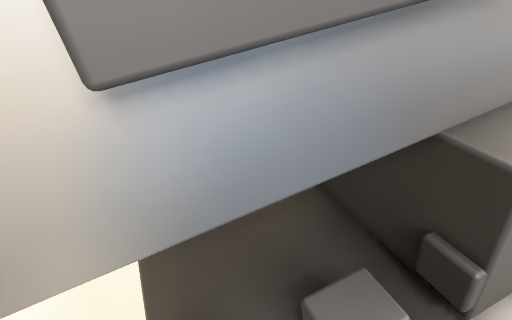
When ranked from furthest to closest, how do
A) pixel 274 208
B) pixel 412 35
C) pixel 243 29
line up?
1. pixel 274 208
2. pixel 412 35
3. pixel 243 29

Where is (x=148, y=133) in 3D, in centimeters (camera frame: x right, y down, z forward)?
(-2.4, -0.6, 6.8)

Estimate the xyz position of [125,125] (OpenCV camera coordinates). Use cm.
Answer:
(-2.7, -0.7, 6.5)

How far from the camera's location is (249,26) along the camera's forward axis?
5.4 centimetres

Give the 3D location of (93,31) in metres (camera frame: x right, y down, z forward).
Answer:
(-0.023, -0.019, 0.045)

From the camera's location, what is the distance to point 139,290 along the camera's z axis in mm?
1105

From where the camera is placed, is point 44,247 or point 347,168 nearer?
point 44,247

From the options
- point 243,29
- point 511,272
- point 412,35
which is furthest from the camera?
point 511,272

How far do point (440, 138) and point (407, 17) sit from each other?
0.051 meters

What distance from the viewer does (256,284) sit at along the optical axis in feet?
0.538

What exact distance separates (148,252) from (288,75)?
0.059 m

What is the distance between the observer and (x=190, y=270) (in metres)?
0.178

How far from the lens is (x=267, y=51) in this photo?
0.070 meters

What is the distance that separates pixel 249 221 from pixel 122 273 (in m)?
1.165

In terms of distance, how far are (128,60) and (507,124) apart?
4.99 inches

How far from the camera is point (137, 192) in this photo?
0.074 m

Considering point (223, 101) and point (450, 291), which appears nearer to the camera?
point (223, 101)

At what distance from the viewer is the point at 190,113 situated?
0.230 feet

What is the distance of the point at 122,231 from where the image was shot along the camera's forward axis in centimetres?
7.7

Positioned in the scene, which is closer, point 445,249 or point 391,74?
point 391,74

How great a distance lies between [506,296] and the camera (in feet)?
0.460

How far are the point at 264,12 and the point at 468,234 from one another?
0.113 metres

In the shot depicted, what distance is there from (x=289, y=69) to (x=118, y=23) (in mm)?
41
